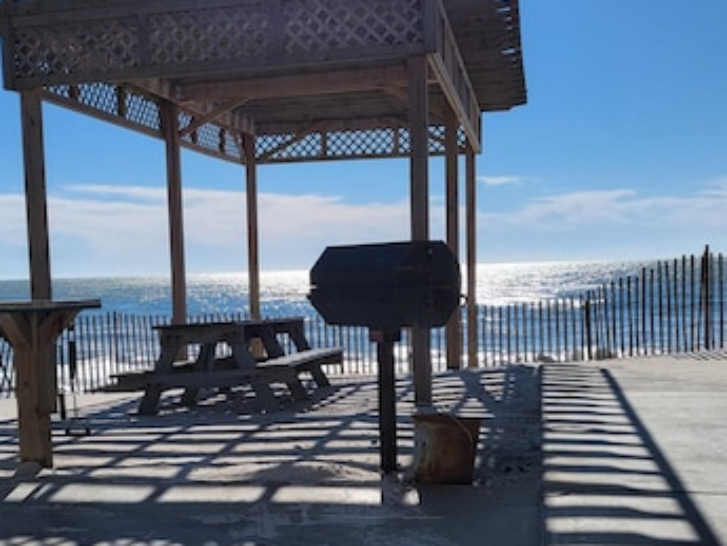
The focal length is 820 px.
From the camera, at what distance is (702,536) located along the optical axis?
3551 millimetres

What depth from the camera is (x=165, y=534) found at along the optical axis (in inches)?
139

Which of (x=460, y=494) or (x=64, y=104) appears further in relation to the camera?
(x=64, y=104)

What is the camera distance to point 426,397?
7537mm

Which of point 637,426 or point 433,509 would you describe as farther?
point 637,426

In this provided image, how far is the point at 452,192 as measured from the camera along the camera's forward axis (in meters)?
11.2

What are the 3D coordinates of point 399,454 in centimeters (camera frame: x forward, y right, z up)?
(521, 22, -115)

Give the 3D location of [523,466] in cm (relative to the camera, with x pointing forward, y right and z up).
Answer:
(504, 95, -117)

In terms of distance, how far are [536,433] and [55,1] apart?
18.2 feet

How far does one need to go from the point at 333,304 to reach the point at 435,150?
29.0 feet

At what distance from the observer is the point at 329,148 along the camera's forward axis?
43.9 ft

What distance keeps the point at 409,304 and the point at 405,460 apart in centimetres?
126

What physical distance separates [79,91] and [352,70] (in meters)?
2.80

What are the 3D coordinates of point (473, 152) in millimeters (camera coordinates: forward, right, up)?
(11960, 1493, 1664)

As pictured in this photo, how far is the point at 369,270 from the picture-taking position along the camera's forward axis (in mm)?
4307

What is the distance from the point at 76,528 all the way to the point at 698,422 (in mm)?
4952

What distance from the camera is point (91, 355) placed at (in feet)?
75.2

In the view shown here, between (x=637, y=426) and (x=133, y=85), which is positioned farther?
(x=133, y=85)

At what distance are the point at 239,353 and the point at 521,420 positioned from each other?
2870 mm

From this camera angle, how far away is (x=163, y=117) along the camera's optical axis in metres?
10.2

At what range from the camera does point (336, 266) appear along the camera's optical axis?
14.3 feet

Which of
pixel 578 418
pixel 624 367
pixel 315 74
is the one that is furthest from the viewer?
pixel 624 367

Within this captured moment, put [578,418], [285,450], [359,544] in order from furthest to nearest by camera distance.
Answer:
[578,418] → [285,450] → [359,544]
